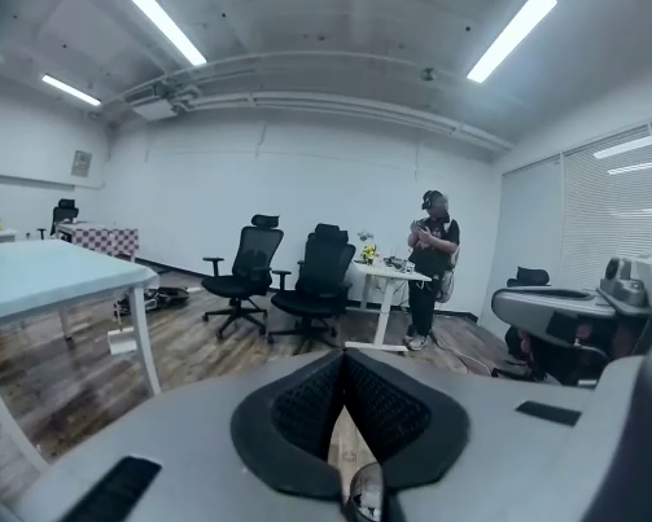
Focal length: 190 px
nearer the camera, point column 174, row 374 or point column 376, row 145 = point column 174, row 374
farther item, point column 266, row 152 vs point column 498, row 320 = point column 266, row 152
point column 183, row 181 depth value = 281 cm
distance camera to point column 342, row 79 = 219 cm
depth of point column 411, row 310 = 181 cm
